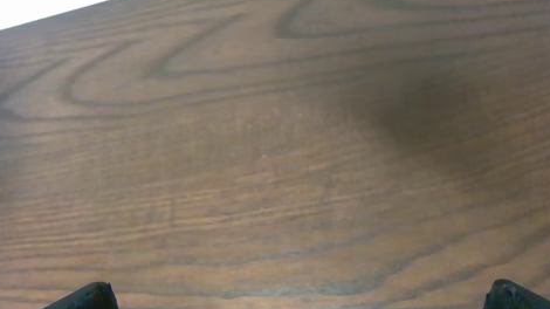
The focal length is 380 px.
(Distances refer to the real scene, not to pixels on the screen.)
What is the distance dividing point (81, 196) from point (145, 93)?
4.61 inches

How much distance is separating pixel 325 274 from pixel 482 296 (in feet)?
0.366

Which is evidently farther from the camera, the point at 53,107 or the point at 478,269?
the point at 53,107

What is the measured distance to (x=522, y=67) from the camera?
0.292 meters

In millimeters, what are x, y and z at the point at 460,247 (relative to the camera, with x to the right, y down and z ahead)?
(135, 68, 265)

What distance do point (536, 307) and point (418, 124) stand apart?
243mm

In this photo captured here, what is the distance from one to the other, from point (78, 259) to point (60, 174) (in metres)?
0.089

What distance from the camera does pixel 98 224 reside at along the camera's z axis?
0.357 meters

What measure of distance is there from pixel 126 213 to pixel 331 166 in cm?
19.1

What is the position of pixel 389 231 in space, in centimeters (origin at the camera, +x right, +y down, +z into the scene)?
(8.7, 5.9, 28.3)

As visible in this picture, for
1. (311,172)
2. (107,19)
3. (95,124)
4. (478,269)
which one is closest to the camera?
(478,269)

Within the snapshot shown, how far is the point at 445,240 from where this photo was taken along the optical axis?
26.9 cm

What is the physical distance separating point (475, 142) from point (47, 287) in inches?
15.40

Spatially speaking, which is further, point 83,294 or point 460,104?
point 460,104

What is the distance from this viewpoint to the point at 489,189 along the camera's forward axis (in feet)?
0.890

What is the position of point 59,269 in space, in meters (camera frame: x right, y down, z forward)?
(-0.198, 0.106, 0.353)

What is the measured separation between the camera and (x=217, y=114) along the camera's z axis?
1.179 ft

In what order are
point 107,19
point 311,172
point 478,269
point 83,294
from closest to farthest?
point 83,294 < point 478,269 < point 311,172 < point 107,19

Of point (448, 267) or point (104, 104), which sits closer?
point (448, 267)

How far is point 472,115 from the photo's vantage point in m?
0.292

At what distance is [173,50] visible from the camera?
396mm

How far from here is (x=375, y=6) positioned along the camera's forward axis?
347 millimetres

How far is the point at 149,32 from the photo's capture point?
1.351 ft
